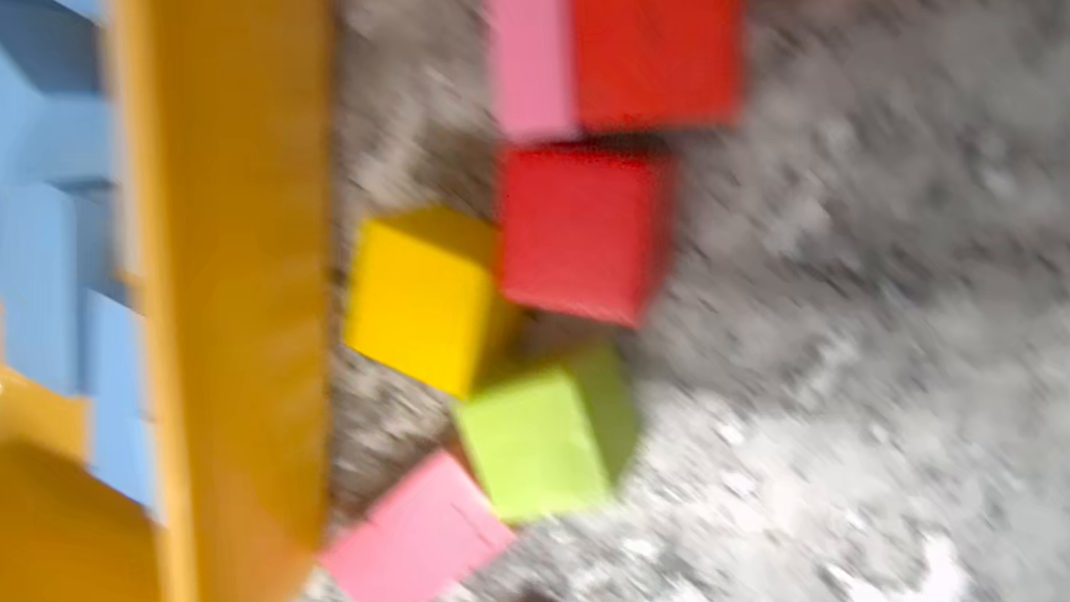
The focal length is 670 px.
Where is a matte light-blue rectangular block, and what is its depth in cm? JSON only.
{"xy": [51, 220], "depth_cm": 18.4}
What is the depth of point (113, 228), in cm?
18.7
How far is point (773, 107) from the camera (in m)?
0.142
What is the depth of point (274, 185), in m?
0.147
